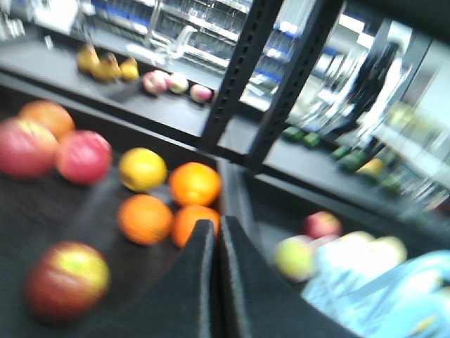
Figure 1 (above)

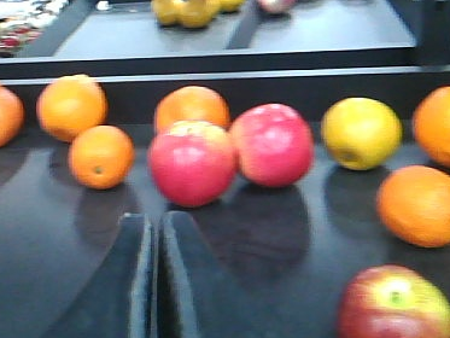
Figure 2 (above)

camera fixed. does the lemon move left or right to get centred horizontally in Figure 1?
right

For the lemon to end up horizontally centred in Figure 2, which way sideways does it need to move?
left

